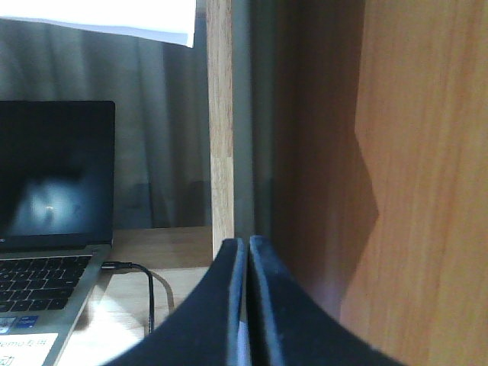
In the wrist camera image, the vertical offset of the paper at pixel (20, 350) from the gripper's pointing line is 8.3in down.
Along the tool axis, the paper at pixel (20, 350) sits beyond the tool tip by 6.6in.
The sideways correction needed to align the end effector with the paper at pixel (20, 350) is 8.1in to the left.
